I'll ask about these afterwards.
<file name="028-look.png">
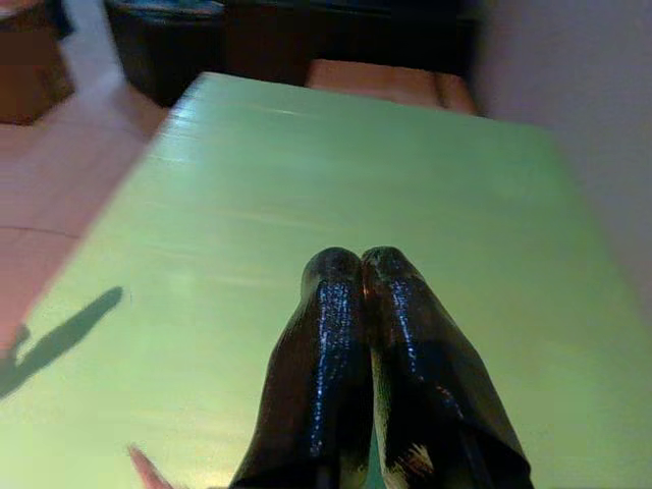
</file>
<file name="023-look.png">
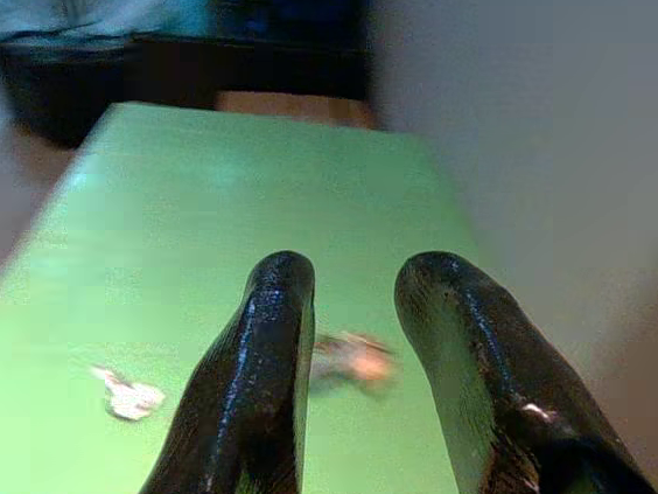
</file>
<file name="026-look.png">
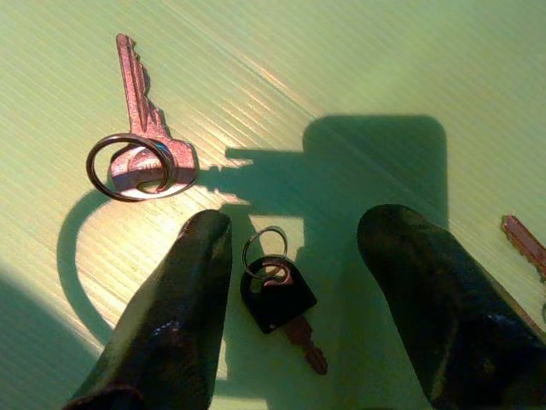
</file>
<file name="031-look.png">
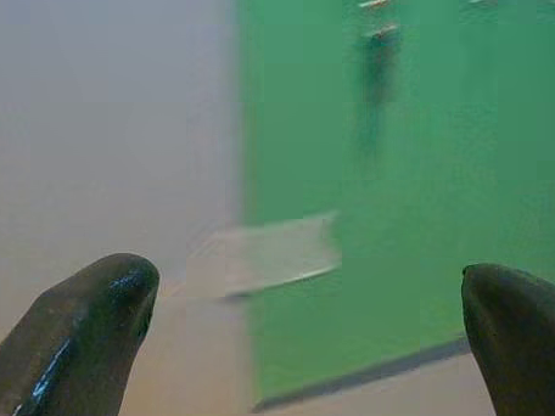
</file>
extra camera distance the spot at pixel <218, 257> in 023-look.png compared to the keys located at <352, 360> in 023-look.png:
0.110 metres
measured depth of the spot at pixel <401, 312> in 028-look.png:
0.069 metres
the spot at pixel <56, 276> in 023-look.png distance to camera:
0.390 metres
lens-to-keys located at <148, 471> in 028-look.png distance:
0.214 metres
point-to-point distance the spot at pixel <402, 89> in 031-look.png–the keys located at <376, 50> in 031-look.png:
0.033 metres
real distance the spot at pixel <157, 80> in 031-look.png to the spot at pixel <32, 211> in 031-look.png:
0.097 metres
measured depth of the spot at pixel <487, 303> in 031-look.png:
0.089 metres
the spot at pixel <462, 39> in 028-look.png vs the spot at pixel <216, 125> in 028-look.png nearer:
The spot at pixel <216, 125> in 028-look.png
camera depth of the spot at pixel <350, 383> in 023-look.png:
0.339 metres
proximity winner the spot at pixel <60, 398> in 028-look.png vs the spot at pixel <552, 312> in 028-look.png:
The spot at pixel <60, 398> in 028-look.png
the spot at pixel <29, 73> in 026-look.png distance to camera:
0.114 metres
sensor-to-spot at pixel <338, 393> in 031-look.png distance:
0.387 metres
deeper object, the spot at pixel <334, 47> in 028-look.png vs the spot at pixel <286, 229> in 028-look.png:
The spot at pixel <334, 47> in 028-look.png
